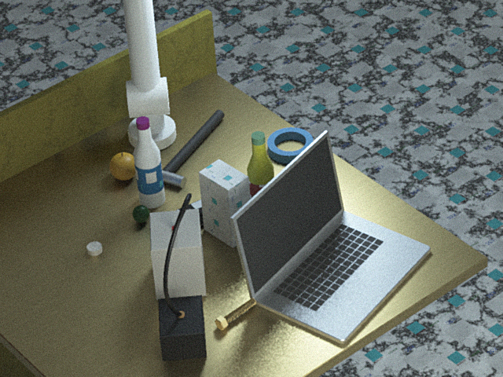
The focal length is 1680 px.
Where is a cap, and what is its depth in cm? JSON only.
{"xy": [94, 248], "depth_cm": 372.6}
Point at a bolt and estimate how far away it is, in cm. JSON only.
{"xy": [233, 314], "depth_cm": 353.1}
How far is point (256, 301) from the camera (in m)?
3.568
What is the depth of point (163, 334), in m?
3.418
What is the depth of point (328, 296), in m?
3.564
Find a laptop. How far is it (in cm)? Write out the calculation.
Location: (318, 249)
Endpoints: (263, 187), (376, 309)
Size in the image = √((376 - 263)² + (309 - 187)²) = 166 px
True size ≈ 35.1 cm
Distance = focal length · true size / size in the image = 1680 · 35.1 / 166 = 355.2 cm
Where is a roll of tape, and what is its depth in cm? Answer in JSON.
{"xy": [285, 136], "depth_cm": 400.3}
